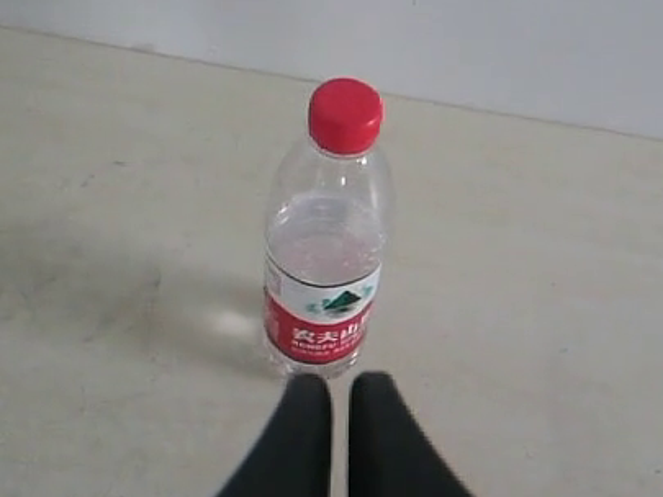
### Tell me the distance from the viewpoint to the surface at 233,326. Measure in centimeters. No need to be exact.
54cm

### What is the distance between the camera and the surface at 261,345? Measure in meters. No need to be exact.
0.53m

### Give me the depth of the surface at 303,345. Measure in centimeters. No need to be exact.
47cm

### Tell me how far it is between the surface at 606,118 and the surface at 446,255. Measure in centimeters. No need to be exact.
19cm

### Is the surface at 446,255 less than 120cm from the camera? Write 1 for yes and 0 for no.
1

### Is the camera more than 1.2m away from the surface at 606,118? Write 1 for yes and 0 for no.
0

